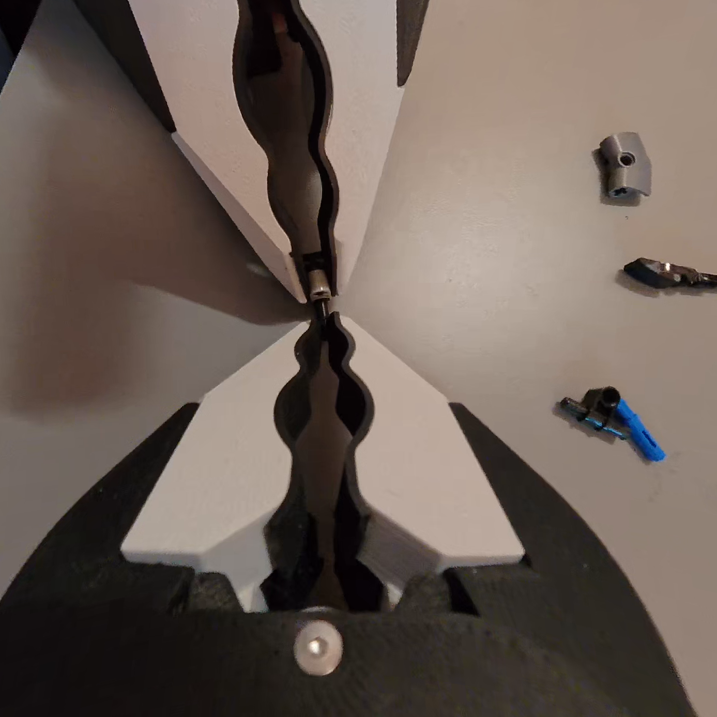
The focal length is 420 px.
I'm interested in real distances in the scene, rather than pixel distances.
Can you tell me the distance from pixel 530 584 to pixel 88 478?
0.141m

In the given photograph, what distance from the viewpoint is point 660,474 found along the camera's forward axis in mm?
158

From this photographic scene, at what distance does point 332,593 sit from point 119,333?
0.393ft

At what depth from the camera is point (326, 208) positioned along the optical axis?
0.423ft

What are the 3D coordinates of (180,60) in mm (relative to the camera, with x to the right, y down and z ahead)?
(-44, -74, 99)

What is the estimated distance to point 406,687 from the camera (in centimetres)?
4.7

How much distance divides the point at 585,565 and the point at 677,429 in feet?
0.411

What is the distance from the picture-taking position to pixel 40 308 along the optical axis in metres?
0.147

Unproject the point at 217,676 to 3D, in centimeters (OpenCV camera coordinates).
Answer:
(-1.6, 3.6, 4.5)

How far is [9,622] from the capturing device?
0.051 metres

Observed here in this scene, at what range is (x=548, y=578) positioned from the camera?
6.4 centimetres

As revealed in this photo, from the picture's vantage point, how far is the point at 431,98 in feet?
0.591

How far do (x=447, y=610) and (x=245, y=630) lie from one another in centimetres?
2.8

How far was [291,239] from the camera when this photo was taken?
0.420 feet

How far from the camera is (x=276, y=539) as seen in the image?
69 millimetres

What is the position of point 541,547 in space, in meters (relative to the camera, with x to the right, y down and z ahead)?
(0.028, 0.029, 0.068)

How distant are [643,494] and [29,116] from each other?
279mm

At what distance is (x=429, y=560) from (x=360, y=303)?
109 mm
